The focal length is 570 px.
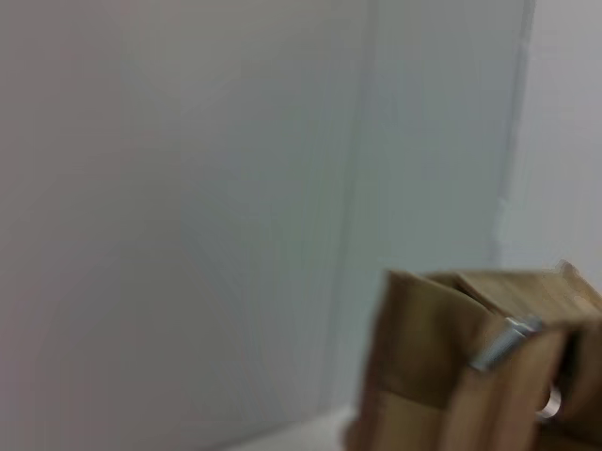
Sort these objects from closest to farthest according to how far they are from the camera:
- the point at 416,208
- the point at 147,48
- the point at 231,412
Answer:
the point at 147,48 → the point at 231,412 → the point at 416,208

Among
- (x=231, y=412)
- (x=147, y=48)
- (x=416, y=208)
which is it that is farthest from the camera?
(x=416, y=208)

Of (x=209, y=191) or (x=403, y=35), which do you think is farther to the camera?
(x=403, y=35)

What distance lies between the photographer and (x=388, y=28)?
0.66m

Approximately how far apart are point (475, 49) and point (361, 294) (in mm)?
390

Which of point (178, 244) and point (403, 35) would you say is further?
point (403, 35)

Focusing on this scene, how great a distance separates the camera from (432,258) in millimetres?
811

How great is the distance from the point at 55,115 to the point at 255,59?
7.58 inches

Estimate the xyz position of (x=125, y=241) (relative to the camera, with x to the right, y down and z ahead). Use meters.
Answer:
(-0.132, 0.010, 0.451)

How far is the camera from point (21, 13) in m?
0.38

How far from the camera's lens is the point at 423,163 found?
0.76 meters

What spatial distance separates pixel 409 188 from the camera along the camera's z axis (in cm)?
74.2

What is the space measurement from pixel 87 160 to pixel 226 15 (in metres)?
0.18

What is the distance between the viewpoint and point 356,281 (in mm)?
688

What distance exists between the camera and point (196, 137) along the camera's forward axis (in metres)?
0.48

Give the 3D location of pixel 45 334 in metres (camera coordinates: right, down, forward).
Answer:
(-0.180, 0.077, 0.418)

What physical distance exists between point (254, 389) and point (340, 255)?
0.18 metres

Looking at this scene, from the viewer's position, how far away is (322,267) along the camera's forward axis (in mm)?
637

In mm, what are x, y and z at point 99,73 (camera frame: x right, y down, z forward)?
(-141, -111, 416)

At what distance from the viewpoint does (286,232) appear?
0.58 m

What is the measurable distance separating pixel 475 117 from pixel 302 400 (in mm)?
479

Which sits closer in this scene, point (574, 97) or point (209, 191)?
point (209, 191)

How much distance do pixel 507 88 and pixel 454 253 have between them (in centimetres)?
27.4
